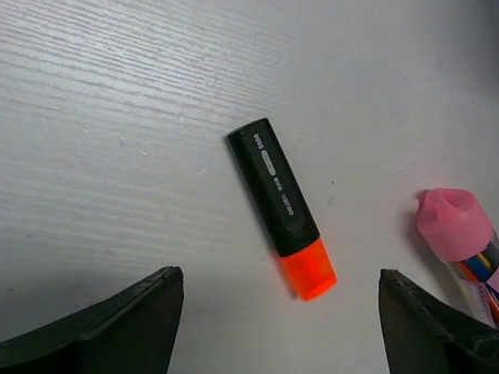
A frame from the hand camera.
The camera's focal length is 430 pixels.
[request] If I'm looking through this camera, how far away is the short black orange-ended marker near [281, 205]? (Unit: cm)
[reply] About 23.1cm.
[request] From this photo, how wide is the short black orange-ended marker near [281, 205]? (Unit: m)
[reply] About 0.025m.
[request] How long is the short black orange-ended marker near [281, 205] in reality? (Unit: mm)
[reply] About 104mm.
